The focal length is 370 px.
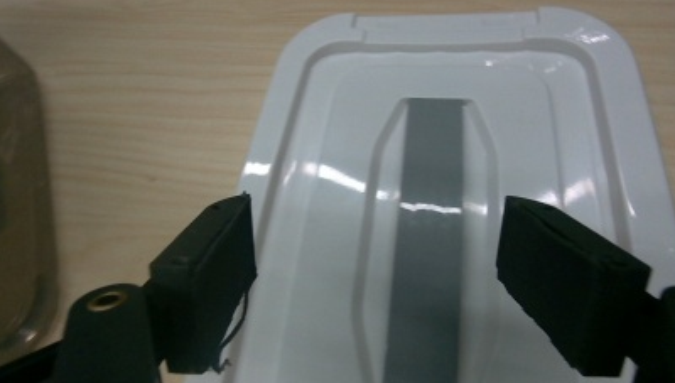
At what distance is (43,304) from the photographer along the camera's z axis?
17.1cm

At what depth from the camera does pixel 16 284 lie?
17.9 centimetres

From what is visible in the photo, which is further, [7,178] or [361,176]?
[7,178]

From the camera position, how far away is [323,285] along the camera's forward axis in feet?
0.500

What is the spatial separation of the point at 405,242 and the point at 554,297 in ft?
0.261

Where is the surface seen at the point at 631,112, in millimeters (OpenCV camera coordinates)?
(129, -35, 158)

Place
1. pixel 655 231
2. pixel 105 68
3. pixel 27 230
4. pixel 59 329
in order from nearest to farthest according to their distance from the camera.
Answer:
pixel 655 231 → pixel 59 329 → pixel 27 230 → pixel 105 68

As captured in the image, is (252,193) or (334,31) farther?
(334,31)

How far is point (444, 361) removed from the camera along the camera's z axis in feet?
0.435

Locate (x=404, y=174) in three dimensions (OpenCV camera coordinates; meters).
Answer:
(0.030, -0.008, 0.165)

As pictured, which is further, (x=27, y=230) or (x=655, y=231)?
(x=27, y=230)

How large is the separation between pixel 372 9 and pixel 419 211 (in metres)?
0.130

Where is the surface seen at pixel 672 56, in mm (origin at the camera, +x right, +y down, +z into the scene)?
(155, -62, 166)

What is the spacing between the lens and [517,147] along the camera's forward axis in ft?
0.528

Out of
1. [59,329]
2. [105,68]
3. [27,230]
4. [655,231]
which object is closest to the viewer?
[655,231]

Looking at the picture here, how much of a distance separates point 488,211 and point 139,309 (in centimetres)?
13.3

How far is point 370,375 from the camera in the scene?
0.136m

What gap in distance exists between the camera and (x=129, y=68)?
0.760 feet

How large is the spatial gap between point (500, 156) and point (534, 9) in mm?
94

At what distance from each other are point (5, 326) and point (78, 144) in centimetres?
9.8

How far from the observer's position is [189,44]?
0.231 meters

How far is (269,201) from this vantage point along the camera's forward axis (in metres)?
0.172

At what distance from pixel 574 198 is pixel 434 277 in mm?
66
